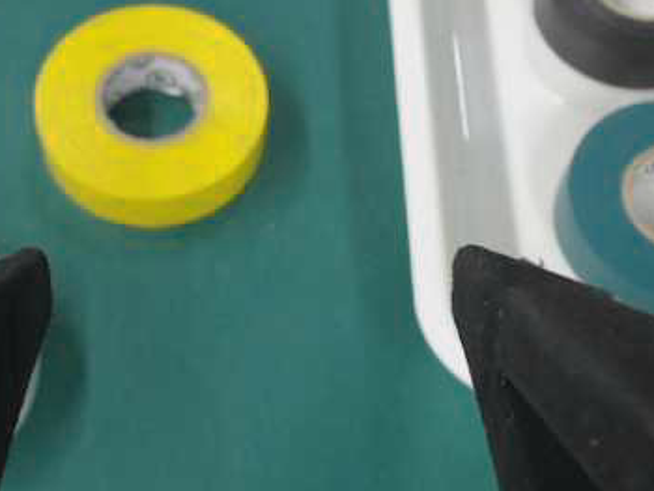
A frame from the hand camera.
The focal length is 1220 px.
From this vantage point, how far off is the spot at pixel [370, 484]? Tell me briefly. The depth is 35.0 centimetres.
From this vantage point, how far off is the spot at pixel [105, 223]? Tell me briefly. The depth is 38.2 centimetres.
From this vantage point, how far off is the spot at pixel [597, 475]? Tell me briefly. The depth is 10.5 centimetres.
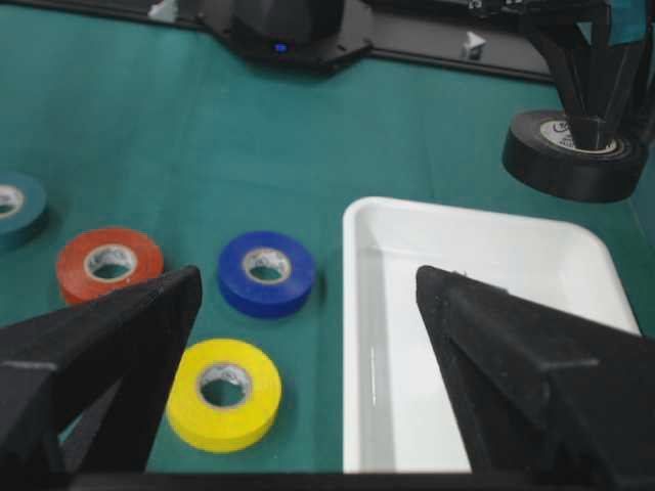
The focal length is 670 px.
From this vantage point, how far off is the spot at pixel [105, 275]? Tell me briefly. The depth is 48.1 centimetres.
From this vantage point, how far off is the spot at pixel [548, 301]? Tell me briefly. The depth is 54.2 centimetres.
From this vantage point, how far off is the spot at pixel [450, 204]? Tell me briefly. The depth is 60.4 centimetres.
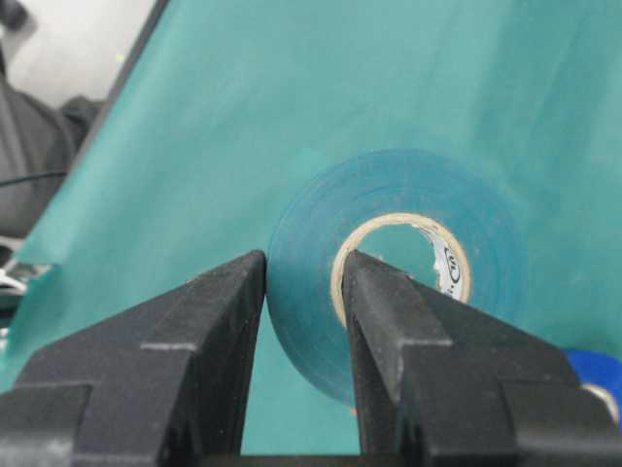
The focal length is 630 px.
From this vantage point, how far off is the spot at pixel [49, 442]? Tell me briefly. The depth is 7.9 centimetres.
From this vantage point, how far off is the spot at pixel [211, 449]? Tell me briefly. The depth is 11.0 centimetres.
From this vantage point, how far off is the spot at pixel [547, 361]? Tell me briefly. The depth is 8.2 centimetres.
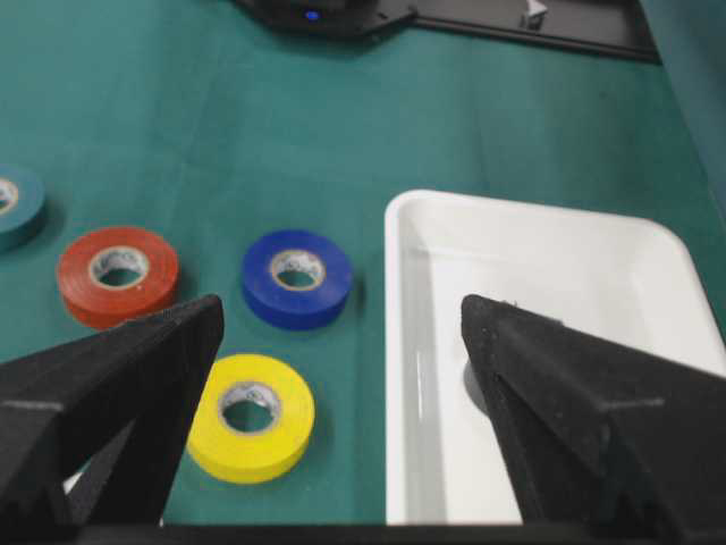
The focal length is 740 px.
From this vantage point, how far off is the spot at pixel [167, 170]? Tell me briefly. The depth is 54.3 centimetres.
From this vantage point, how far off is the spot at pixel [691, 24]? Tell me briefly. The depth is 68.2 centimetres.
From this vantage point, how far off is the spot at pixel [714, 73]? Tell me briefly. The depth is 64.1 centimetres.
